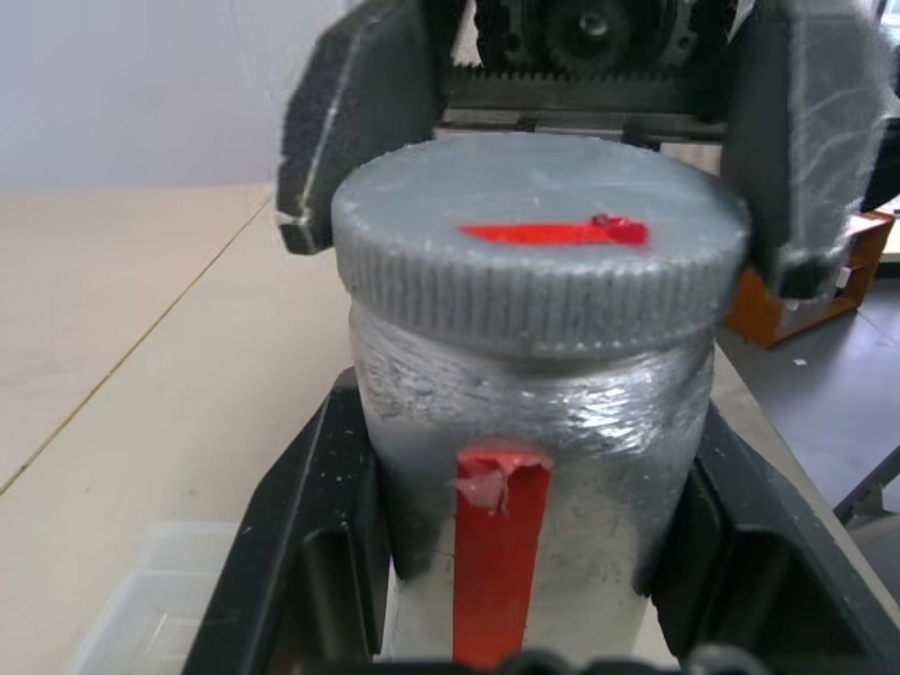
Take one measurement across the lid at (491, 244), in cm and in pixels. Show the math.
Actual size ≈ 4.3 cm
Opposite edges: (335, 244), (747, 244)
Size in pixels = 747 - 335 = 412 px
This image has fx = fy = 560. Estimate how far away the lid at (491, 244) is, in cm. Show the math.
Distance = focal length · actual size / size in pixels = 560 · 4.3 / 412 = 5.8 cm
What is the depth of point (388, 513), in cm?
7.3
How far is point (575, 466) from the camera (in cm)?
5.8
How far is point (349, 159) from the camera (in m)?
0.07
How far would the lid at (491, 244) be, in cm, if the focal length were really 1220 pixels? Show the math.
Distance = focal length · actual size / size in pixels = 1220 · 4.3 / 412 = 12.7 cm
